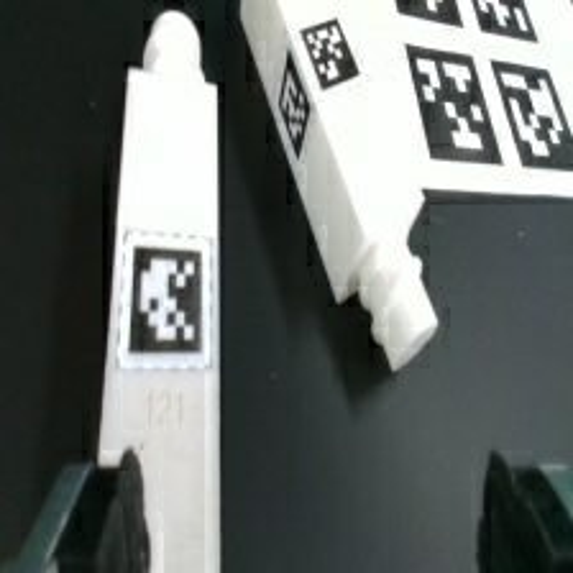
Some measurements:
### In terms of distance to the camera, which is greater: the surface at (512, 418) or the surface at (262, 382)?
surface at (512, 418)

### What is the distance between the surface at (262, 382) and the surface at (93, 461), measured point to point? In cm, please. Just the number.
5.8

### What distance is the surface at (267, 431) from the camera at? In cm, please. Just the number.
14.8

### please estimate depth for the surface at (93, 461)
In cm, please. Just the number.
13.1

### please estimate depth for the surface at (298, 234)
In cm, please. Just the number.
17.8

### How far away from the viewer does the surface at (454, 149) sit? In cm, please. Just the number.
22.0

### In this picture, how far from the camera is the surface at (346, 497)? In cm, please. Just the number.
14.8

